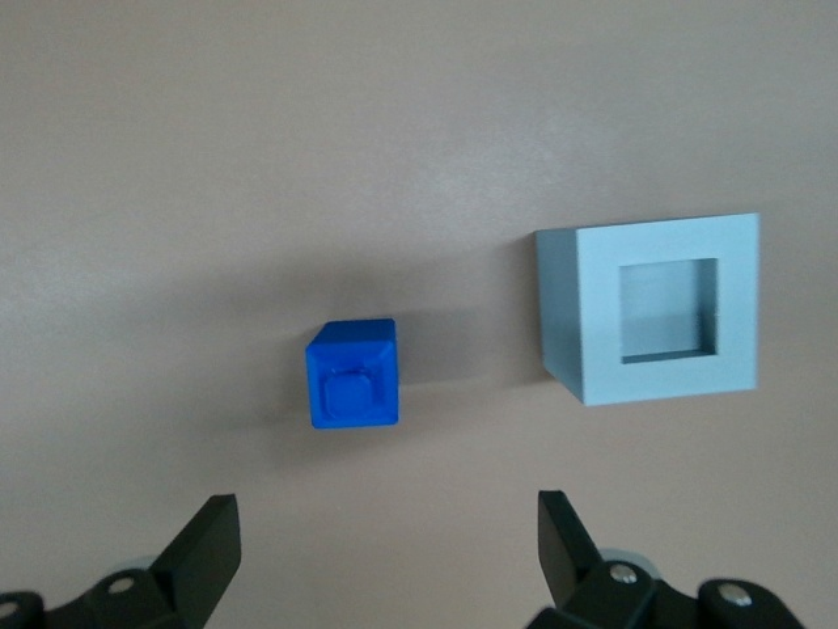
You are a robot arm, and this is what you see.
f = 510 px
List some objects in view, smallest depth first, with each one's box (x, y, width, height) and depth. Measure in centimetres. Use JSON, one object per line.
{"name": "blue block", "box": [306, 318, 92, 111], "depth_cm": 26.0}
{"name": "blue block", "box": [536, 214, 223, 191], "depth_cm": 26.1}

